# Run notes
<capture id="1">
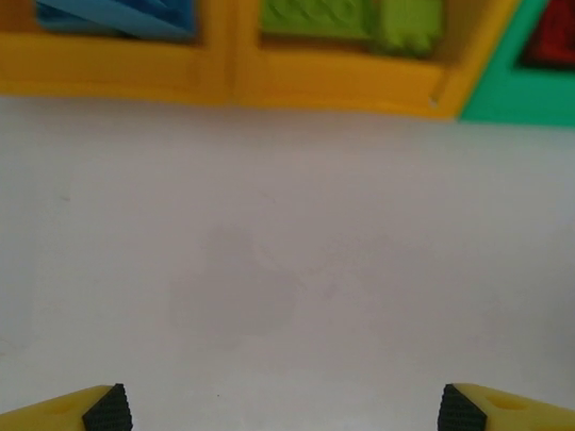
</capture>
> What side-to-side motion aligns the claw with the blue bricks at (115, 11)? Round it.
From here, 7 cm left.
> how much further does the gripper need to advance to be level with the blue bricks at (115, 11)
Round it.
About 13 cm.
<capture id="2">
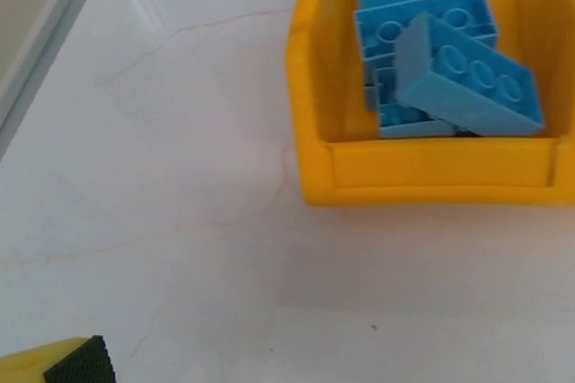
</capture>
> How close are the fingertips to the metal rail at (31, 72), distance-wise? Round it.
The gap is 36 cm.
